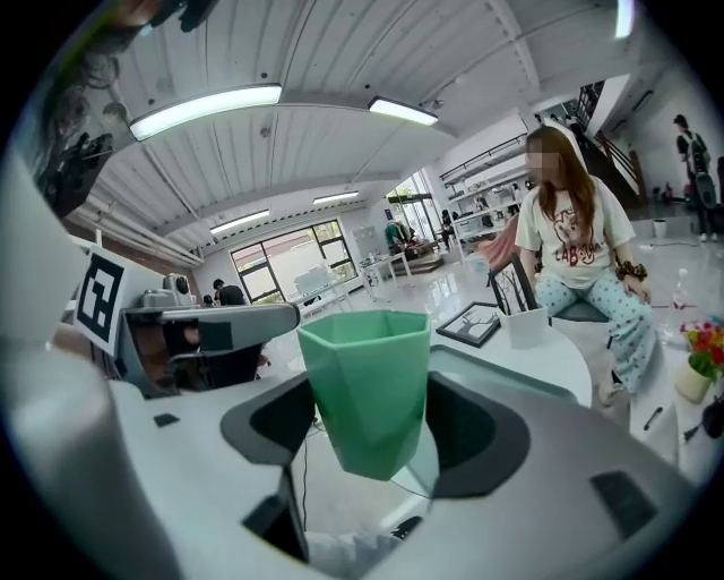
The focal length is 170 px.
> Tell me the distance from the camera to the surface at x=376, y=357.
6.1 cm.
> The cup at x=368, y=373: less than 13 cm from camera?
Yes.
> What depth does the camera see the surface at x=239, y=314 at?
10.3 cm.
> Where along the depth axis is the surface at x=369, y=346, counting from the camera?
6.0 cm.
